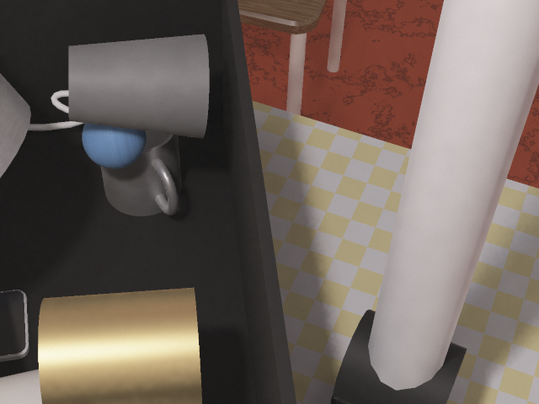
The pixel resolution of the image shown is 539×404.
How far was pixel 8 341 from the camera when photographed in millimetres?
859

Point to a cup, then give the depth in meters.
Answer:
(141,84), 0.783 meters

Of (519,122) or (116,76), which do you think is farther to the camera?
(116,76)

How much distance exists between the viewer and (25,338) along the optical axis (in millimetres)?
861

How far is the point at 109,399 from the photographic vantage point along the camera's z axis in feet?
2.170

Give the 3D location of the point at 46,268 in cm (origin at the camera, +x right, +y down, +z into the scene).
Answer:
(-21.3, 6.3, 92.0)

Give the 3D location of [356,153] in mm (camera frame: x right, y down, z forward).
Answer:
(93, -52, 1028)

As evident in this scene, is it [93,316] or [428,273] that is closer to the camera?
[428,273]

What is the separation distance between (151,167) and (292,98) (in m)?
0.943

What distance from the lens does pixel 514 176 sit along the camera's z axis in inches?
81.93

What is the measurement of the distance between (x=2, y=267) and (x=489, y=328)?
0.464 metres

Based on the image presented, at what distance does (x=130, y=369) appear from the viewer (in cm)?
65.7

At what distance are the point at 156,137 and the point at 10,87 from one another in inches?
10.40

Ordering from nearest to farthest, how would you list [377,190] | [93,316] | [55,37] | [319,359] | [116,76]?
[93,316] → [116,76] → [319,359] → [55,37] → [377,190]

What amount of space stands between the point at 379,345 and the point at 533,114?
1.623m

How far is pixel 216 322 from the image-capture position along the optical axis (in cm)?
88.7

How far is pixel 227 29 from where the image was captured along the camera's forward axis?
2.806ft

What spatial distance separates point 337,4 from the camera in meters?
2.114
